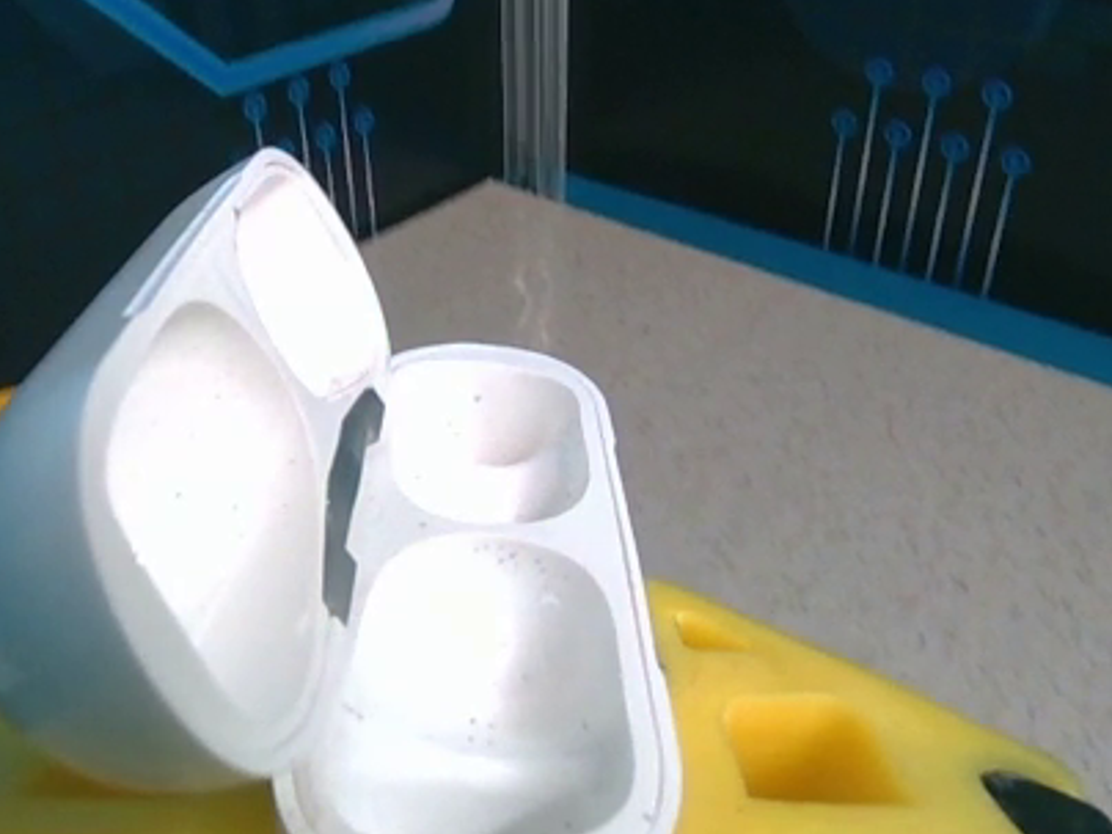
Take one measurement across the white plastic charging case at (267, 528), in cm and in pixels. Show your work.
True size ≈ 4.2 cm
Edge pixels: (43, 361), (672, 830)
Apparent size = √((672 − 43)² + (830 − 361)²) = 785 px
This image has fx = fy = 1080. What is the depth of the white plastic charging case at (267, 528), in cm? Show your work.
Distance = focal length × true size ÷ apparent size = 1080 × 4.2 ÷ 785 = 5.8 cm
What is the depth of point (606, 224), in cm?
80.0
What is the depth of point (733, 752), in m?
0.07
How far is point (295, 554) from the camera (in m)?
0.07
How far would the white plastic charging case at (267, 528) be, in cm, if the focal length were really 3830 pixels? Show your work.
Distance = focal length × true size ÷ apparent size = 3830 × 4.2 ÷ 785 = 20.5 cm
